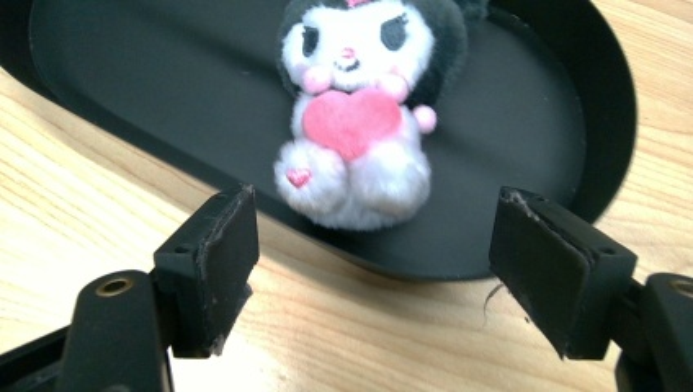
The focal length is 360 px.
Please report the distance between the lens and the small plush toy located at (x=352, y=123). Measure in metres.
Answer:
It's 0.113m away.
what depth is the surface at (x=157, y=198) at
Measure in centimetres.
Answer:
About 16.1cm from the camera.
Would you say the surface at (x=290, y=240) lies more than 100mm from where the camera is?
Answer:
yes
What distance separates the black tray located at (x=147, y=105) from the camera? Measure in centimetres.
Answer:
It's about 17.3cm away.
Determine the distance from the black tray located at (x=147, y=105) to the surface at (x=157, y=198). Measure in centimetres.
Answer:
That's roughly 4.8cm.
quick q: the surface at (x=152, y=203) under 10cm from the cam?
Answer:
no
